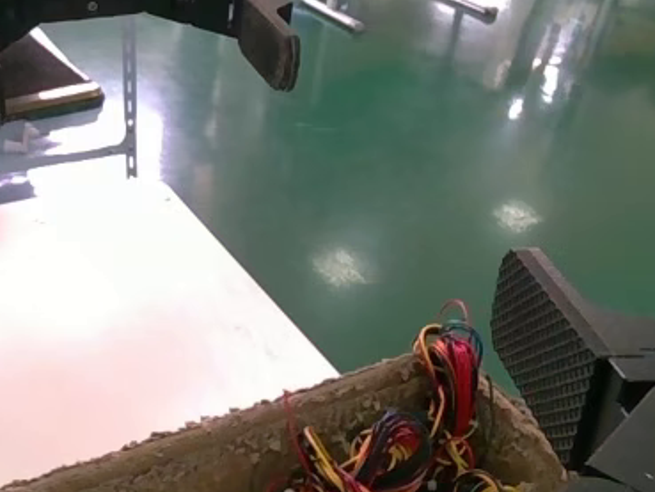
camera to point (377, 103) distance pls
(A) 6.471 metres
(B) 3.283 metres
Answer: (B)
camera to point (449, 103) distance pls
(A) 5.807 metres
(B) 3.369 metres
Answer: (B)
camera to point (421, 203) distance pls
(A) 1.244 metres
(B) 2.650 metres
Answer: (B)
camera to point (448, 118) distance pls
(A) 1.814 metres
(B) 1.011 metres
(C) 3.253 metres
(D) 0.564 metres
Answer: (C)
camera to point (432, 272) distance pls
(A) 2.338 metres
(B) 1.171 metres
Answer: (A)
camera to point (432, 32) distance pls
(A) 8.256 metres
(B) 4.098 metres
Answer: (B)
